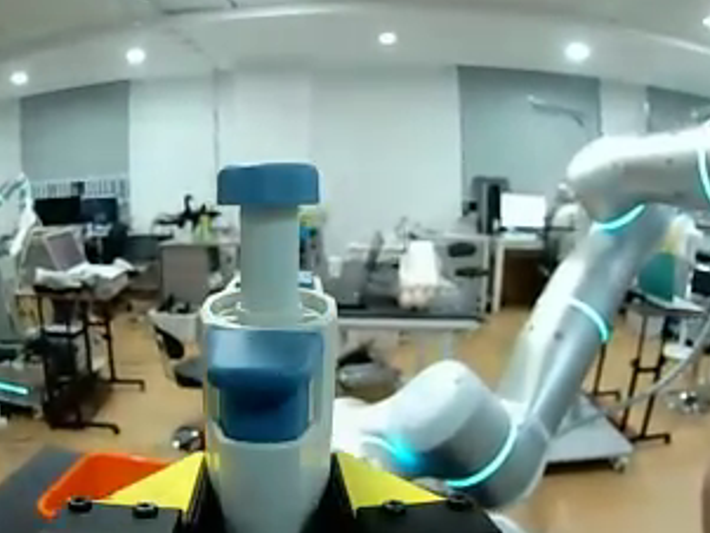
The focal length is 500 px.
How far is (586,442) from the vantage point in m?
2.08

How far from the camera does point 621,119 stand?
512.9 centimetres

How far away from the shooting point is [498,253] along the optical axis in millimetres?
4842

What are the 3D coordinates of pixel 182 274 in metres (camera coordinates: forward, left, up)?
(3.862, 1.375, -0.067)

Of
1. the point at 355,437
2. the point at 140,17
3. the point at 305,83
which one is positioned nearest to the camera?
the point at 355,437

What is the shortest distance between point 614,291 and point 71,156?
5865 mm

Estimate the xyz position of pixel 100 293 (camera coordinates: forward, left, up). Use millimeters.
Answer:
(2074, 1152, -125)

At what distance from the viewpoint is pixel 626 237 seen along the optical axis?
0.57m

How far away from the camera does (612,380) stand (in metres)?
3.08

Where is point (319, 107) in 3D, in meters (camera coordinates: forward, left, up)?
(5.034, 0.332, 1.654)

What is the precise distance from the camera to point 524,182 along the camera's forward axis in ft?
17.21

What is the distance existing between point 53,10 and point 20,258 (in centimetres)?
187.3

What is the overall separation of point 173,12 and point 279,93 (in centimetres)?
171.1

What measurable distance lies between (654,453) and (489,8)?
10.351 feet

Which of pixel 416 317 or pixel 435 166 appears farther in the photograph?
pixel 435 166

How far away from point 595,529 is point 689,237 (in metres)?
2.81

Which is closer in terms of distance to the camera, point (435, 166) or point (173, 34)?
point (173, 34)

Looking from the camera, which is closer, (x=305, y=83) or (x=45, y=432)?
(x=45, y=432)

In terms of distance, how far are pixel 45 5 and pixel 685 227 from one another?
16.758 feet

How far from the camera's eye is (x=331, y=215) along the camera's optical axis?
5.17 metres

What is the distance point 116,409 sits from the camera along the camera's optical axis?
2452 mm

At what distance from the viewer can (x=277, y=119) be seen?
498.1cm

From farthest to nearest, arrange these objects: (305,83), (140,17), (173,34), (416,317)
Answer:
1. (305,83)
2. (173,34)
3. (140,17)
4. (416,317)
